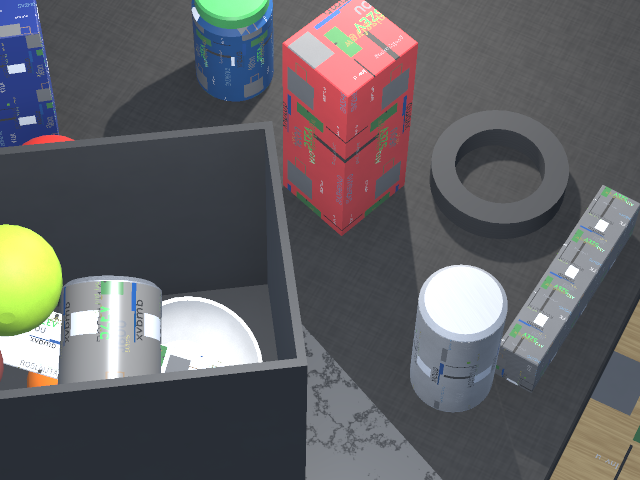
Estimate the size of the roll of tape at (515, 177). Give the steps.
Actual span ≈ 11.4 cm
Endpoints: (431, 161), (565, 187)
Span in pixels = √((565 - 431)² + (187 - 161)²) = 136 px
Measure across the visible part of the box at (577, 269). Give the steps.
Actual span ≈ 18.2 cm
Endpoints: (508, 379), (623, 196)
Span in pixels = √((623 - 508)² + (379 - 196)²) = 216 px
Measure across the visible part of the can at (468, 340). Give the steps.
Actual span ≈ 6.4 cm
Endpoints: (415, 330), (499, 346)
Span in pixels = √((499 - 415)² + (346 - 330)²) = 86 px
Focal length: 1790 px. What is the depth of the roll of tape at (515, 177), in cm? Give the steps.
Distance from the camera = focal length · actual span / span in pixels = 1790 · 11.4 / 136 = 150.0 cm
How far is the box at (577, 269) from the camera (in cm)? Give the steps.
Distance from the camera = focal length · actual span / span in pixels = 1790 · 18.2 / 216 = 150.8 cm
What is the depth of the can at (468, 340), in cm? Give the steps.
Distance from the camera = focal length · actual span / span in pixels = 1790 · 6.4 / 86 = 133.2 cm
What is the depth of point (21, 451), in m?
1.228
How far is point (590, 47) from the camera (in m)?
1.603
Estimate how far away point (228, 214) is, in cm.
136.7
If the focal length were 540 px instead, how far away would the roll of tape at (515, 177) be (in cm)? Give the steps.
Distance from the camera = focal length · actual span / span in pixels = 540 · 11.4 / 136 = 45.3 cm
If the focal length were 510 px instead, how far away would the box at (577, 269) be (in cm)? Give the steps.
Distance from the camera = focal length · actual span / span in pixels = 510 · 18.2 / 216 = 43.0 cm
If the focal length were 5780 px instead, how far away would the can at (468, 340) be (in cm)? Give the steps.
Distance from the camera = focal length · actual span / span in pixels = 5780 · 6.4 / 86 = 430.1 cm
